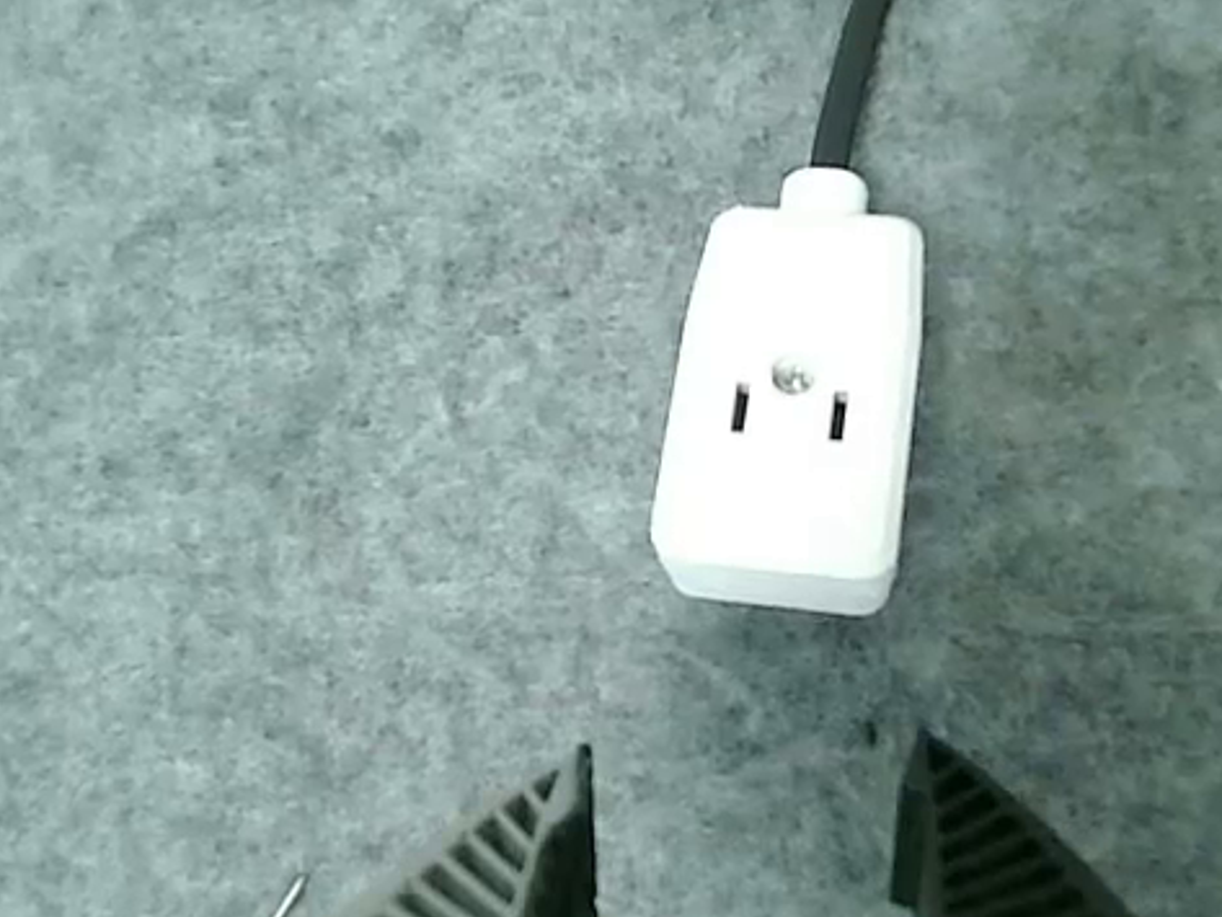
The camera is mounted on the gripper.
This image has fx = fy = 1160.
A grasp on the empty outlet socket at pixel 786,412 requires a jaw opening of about 2.9 cm.
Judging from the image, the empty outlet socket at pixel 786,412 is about 5.8 cm long.
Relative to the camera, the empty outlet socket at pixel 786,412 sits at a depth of 13.9 cm.
